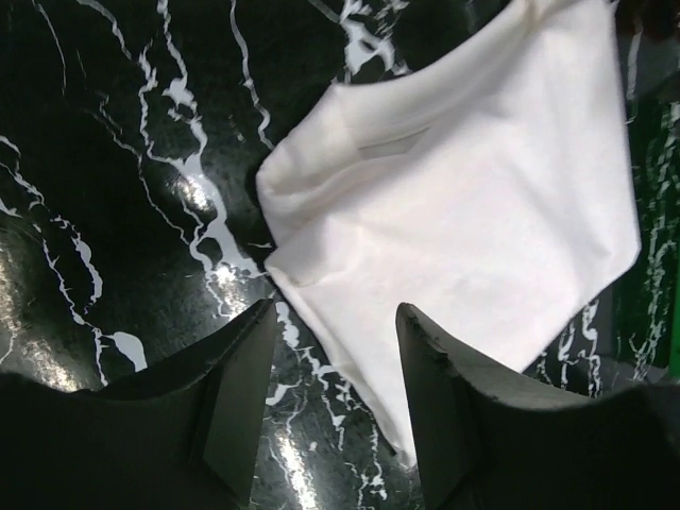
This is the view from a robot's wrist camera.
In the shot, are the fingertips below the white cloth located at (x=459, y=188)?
Yes.

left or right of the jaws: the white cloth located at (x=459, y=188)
Relative to my fingers, the white cloth is on my right.

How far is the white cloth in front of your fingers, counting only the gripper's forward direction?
The approach depth from the fingertips to the white cloth is about 2.8 inches.

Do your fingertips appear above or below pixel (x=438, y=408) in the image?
The fingertips appear above pixel (x=438, y=408) in the image.

